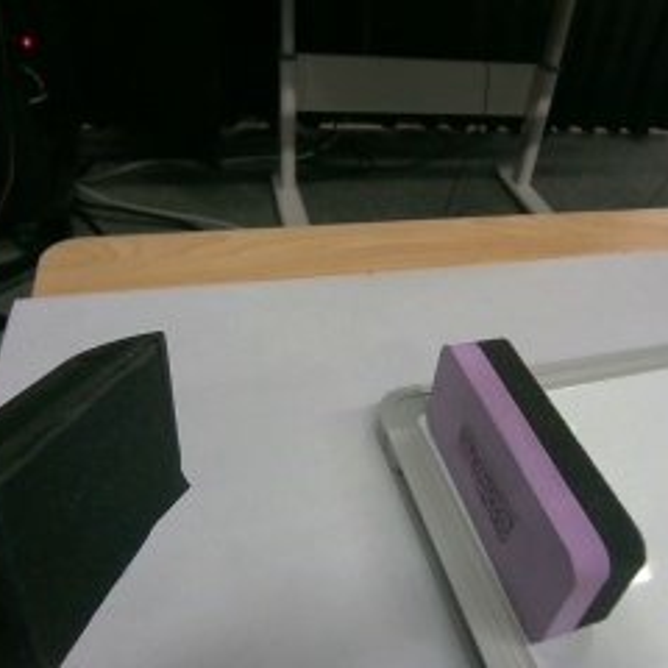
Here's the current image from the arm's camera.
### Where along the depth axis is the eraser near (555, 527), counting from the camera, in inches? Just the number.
7

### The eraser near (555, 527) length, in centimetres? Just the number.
11

